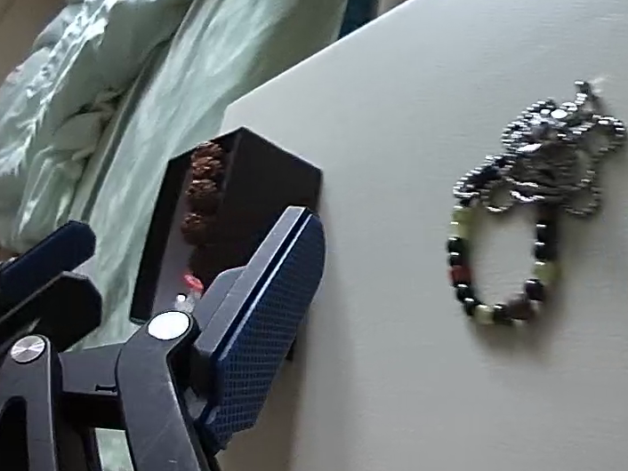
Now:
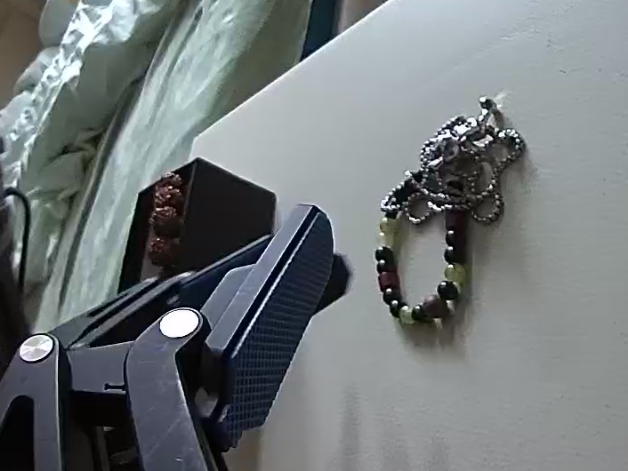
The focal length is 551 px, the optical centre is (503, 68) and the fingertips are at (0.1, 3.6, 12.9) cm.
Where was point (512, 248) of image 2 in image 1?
[612, 246]
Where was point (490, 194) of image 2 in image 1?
[588, 186]
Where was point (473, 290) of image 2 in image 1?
[564, 290]
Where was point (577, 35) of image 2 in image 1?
out of view
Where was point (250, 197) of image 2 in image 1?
[296, 172]
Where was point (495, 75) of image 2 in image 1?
[590, 58]
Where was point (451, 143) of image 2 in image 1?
[547, 128]
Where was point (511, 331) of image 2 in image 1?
[608, 337]
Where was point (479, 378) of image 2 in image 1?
[567, 386]
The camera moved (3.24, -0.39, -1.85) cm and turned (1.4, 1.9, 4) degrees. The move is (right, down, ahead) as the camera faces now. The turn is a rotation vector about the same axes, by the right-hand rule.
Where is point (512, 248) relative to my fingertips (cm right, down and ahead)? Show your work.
In image 1: (612, 246)
Lens distortion: small
With the camera's turn undone = (612, 246) rotated by (-1.4, -1.9, -4) degrees = (607, 252)
Parallax in x = 607 − 512 = 95 px
Pixels from centre = 607 − 503 = 104 px
Depth = (focal length × move right − pixels from centre × move ahead) ÷ parallax = (551 × 3.24 − 104 × (-1.85)) ÷ 95 = (1785.24 − (-192.4)) ÷ 95 = 1977.64 ÷ 95 = 20.8 cm
Right of the camera ≈ 0.4 cm
Down from the camera ≈ 7.0 cm
From the fingertips = (right, down, depth) − fingertips = (0.4, 7.0, 20.8) − (0.1, 3.6, 12.9) = (0.3, 3.4, 7.9) cm
Between the fingers? no
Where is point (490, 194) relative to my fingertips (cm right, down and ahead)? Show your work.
In image 1: (588, 186)
Lens distortion: small
With the camera's turn undone = (588, 186) rotated by (-1.4, -1.9, -4) degrees = (578, 194)
Parallax in x = 578 − 490 = 88 px
Pixels from centre = 578 − 503 = 75 px
Depth = (focal length × move right − pixels from centre × move ahead) ÷ parallax = (551 × 3.24 − 75 × (-1.85)) ÷ 88 = (1785.24 − (-138.75)) ÷ 88 = 1923.99 ÷ 88 = 21.9 cm
Right of the camera = (x − centre x) × depth ÷ focal length = (490 − 503) × 21.9 ÷ 551 = -0.5 cm
Down from the camera = (y − centre y) × depth ÷ focal length = (194 − 68) × 21.9 ÷ 551 = 5.0 cm
From the fingertips = (right, down, depth) − fingertips = (-0.5, 5.0, 21.9) − (0.1, 3.6, 12.9) = (-0.6, 1.4, 9.0) cm
Between the fingers? no
